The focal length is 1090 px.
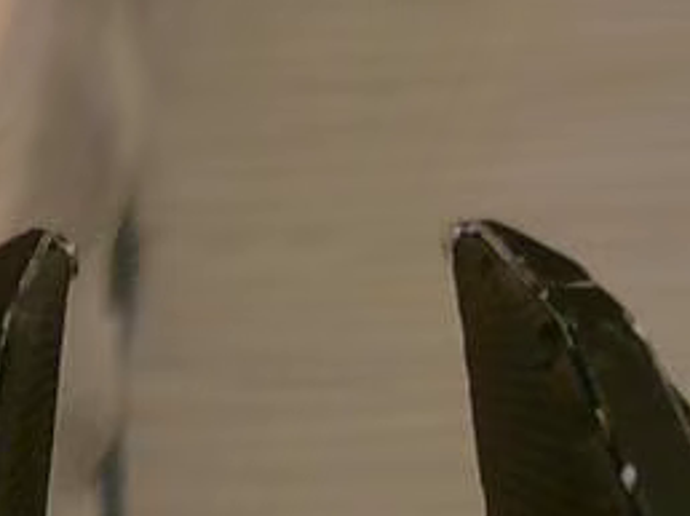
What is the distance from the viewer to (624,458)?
0.08m

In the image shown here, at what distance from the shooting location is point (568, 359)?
0.290ft

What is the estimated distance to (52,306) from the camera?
0.10 m

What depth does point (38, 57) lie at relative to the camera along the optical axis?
2.067 ft

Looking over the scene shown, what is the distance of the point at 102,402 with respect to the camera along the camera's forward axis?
2.309 ft

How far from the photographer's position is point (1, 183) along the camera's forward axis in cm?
55.1

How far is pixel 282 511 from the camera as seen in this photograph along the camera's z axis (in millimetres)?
913

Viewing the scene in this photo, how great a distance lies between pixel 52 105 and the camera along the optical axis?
0.64 metres

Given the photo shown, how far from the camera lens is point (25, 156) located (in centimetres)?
58.0
